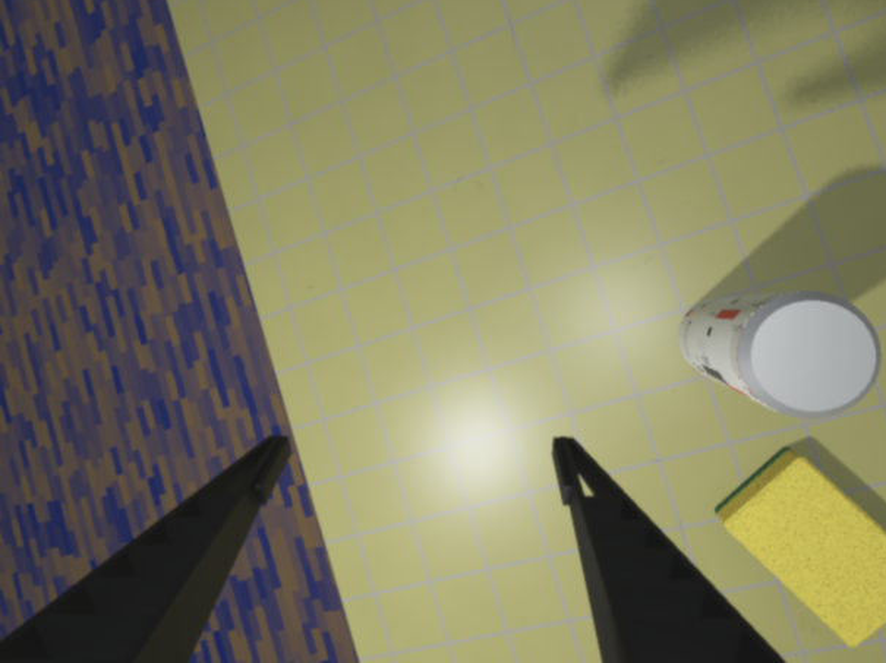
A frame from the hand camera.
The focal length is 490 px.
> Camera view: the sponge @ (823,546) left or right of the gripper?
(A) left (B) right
(B)
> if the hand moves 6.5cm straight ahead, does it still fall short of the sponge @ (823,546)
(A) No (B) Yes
(B)
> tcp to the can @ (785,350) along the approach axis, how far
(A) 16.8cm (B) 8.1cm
(B)
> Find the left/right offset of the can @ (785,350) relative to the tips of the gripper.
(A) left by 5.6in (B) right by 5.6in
(B)
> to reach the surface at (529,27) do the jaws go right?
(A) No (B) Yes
(B)
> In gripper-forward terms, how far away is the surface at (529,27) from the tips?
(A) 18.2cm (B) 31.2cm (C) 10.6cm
(B)
